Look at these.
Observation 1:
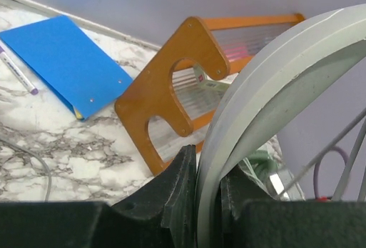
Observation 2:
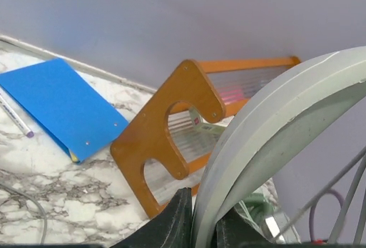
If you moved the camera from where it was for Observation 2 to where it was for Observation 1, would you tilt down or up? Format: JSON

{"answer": "down"}

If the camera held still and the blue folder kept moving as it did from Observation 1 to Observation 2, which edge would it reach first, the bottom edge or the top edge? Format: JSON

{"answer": "the bottom edge"}

